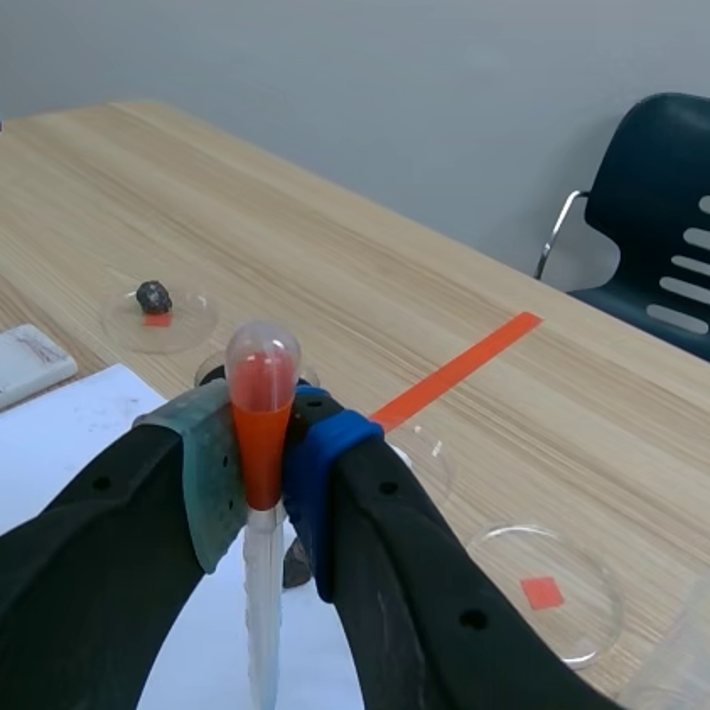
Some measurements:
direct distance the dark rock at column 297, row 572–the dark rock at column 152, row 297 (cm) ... 27.7
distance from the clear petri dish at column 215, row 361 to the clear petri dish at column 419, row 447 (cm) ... 16.7
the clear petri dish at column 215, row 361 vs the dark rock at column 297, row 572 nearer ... dark rock
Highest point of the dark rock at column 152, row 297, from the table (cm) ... 2.0
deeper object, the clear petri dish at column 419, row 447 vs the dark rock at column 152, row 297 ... dark rock
